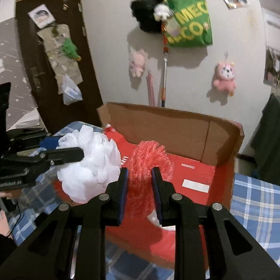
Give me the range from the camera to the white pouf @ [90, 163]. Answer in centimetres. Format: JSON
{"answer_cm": 14.5}

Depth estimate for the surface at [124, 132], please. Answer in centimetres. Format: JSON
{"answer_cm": 40.6}

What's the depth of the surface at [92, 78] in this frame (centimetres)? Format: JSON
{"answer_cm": 144.3}

